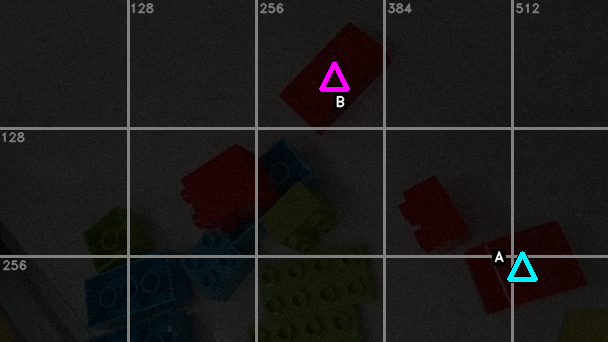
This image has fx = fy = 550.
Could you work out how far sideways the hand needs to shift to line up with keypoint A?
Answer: Approximately 11.5 cm to the right.
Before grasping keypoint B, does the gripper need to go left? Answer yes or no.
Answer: No.
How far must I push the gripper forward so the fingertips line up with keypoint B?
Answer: I'd say 24.3 cm.
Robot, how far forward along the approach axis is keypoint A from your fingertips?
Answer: Keypoint A is 13.5 cm ahead.
